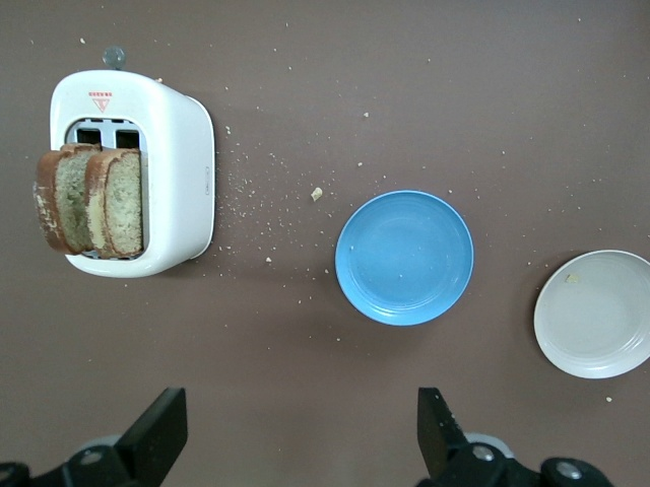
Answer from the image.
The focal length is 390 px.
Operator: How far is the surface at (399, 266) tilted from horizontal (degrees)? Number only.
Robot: 0
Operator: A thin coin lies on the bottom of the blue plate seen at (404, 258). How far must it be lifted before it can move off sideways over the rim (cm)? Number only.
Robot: 1.8
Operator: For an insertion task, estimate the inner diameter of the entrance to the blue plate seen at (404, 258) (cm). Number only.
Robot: 18.5
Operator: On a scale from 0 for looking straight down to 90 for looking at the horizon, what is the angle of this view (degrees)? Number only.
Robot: 9
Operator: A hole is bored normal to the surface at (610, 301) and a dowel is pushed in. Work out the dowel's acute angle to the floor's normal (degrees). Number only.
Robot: 3
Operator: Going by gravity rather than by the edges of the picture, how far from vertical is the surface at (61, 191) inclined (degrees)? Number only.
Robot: 2
